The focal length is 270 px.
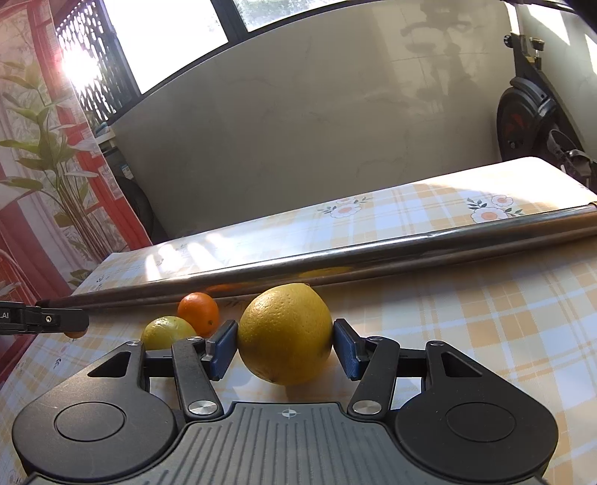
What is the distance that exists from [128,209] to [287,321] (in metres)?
1.060

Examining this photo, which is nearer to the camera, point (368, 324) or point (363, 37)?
point (368, 324)

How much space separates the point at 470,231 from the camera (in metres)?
0.174

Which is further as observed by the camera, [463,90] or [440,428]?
[463,90]

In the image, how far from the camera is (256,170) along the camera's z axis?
1.374 meters

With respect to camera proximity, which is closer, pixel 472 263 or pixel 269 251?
pixel 472 263

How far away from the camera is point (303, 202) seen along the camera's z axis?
1.419 meters

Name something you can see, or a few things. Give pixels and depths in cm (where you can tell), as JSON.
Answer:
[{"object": "leaf-printed curtain", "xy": [41, 157]}, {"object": "large yellow citrus", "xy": [286, 334], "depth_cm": 11.7}]

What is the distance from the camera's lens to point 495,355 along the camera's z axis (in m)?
0.120

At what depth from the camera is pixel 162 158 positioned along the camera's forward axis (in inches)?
56.67

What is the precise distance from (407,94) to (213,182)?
1094 millimetres

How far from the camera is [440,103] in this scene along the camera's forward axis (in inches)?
37.97

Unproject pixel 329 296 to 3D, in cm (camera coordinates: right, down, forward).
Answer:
(3.5, 2.8, 21.8)

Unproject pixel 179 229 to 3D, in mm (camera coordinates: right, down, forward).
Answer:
(-684, -204, 1704)

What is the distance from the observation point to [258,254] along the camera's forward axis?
1.055 feet

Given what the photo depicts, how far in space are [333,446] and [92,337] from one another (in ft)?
1.241

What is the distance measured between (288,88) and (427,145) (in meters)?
0.695

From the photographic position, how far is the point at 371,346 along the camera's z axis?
9.6 cm
